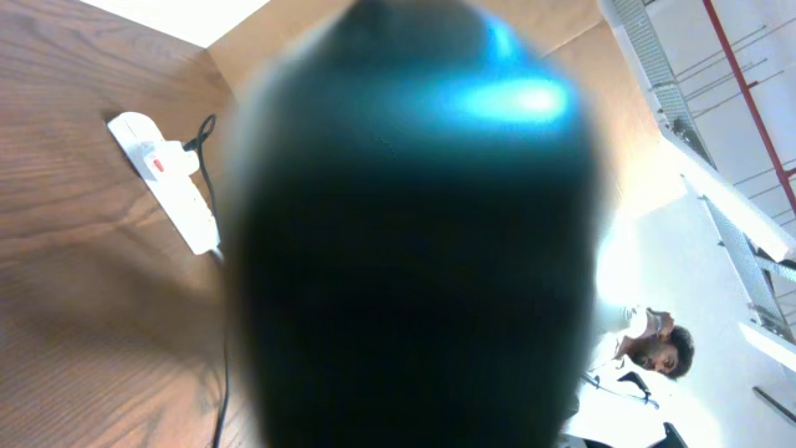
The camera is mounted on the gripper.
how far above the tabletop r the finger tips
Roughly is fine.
The drop is 0.33 m.

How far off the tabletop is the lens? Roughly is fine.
It's 0.36 m up.

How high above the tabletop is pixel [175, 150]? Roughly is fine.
Its height is 0.06 m.

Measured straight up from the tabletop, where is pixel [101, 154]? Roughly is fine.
It's 0.00 m up.

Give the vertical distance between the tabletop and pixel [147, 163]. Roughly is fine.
It's 0.03 m up.

